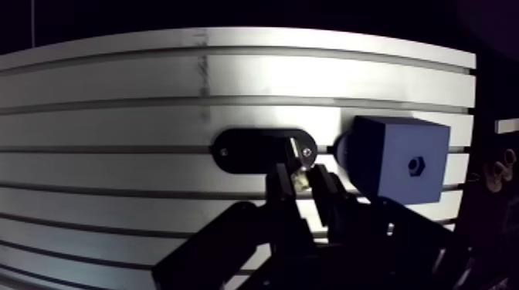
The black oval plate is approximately 45 mm in width.
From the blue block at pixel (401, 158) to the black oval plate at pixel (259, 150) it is 134 mm.
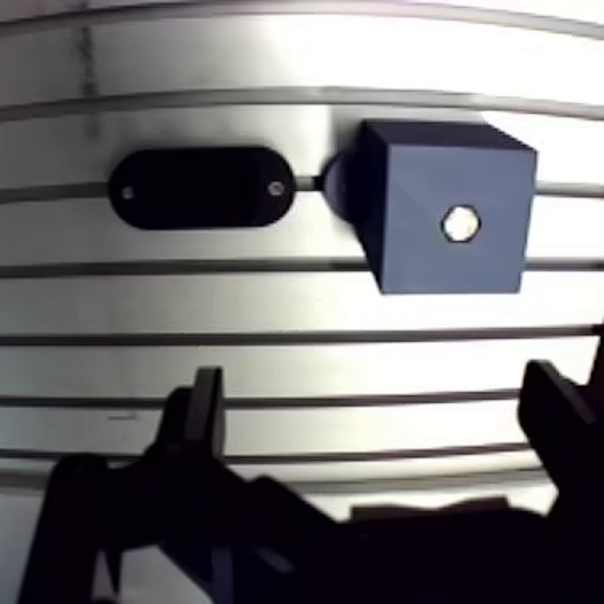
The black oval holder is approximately 45 mm in width.
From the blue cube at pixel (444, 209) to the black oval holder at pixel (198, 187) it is 134 mm.
